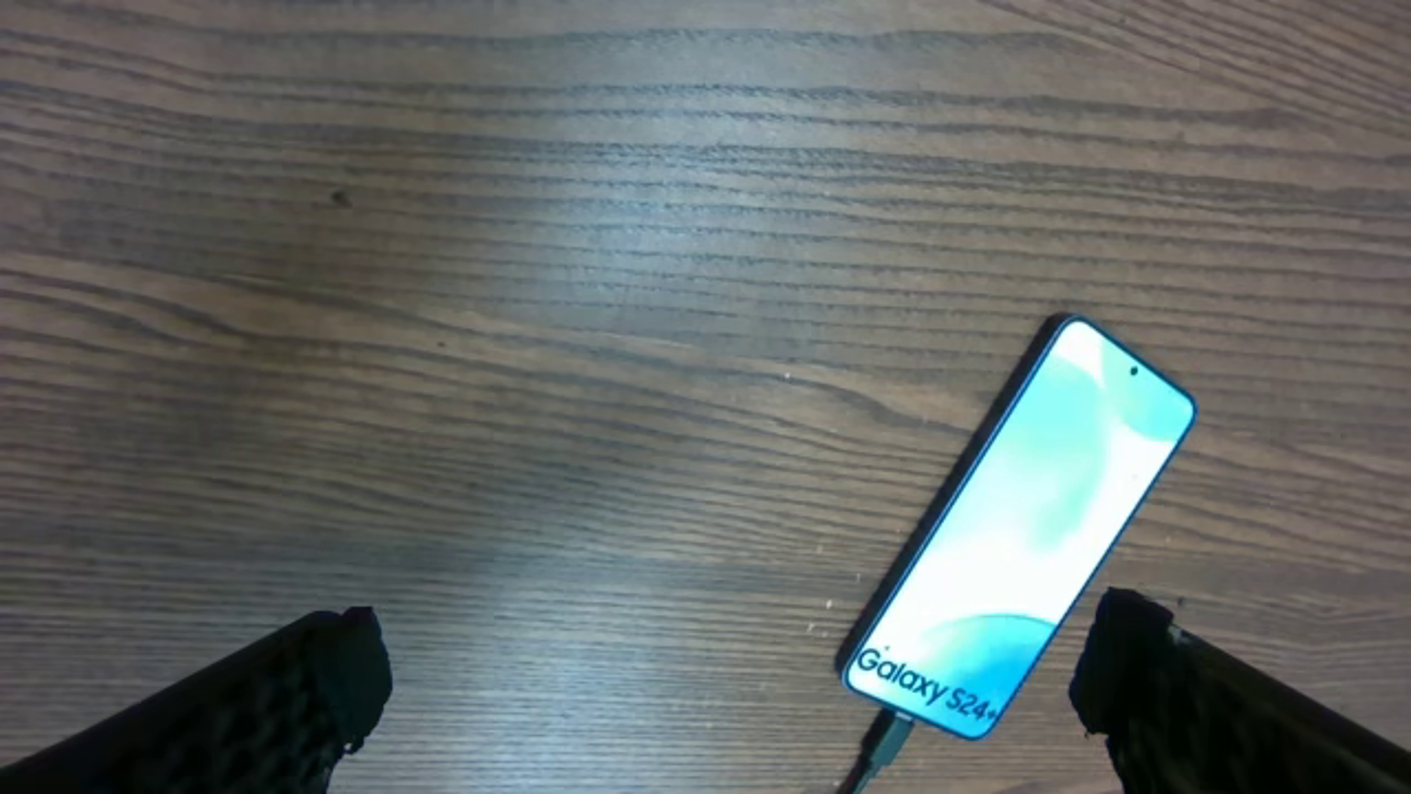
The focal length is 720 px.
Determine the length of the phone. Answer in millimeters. 155 mm.
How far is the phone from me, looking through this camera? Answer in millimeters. About 256 mm from the camera.
